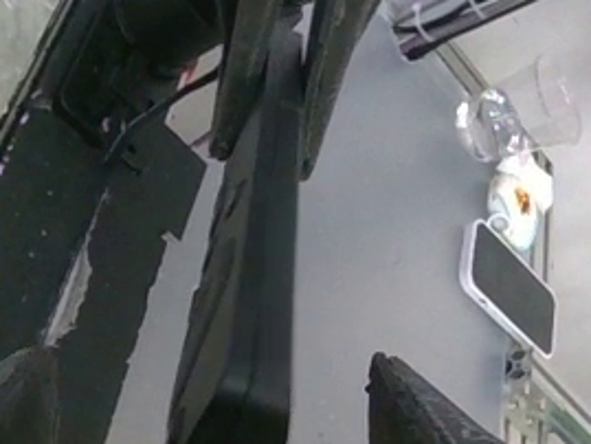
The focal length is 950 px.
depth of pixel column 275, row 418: 115 mm
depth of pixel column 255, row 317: 125 mm
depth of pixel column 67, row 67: 544 mm
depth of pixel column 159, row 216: 568 mm
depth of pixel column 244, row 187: 160 mm
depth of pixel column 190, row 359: 139 mm
